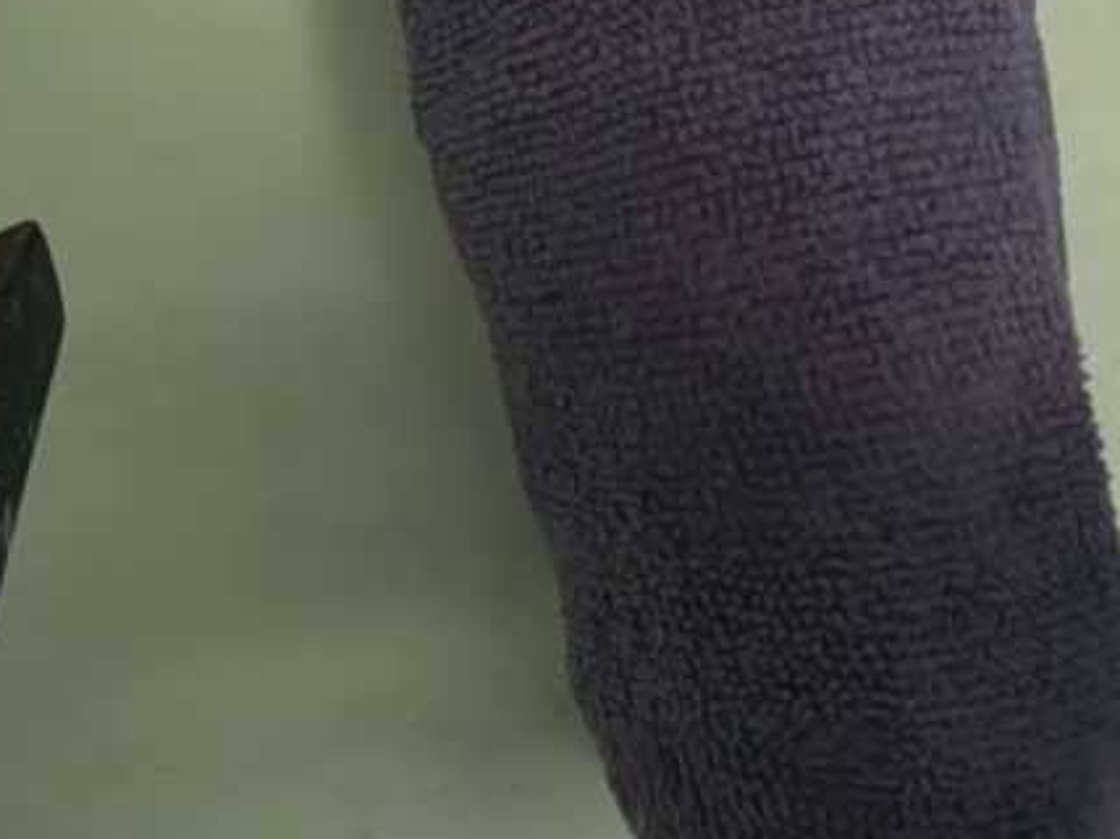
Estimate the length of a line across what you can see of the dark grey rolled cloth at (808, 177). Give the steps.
True size ≈ 5.0 cm
Edge pixels: (452, 234), (1055, 139)
Size in the image = √((1055 - 452)² + (234 - 139)²) = 610 px
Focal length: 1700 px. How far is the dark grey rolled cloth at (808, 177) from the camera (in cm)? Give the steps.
Depth = focal length · true size / size in the image = 1700 · 5.0 / 610 = 13.9 cm
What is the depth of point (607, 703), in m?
0.141
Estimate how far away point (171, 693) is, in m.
0.173
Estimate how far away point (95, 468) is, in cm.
17.2
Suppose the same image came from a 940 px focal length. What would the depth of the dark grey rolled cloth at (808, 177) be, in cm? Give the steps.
Depth = focal length · true size / size in the image = 940 · 5.0 / 610 = 7.7 cm
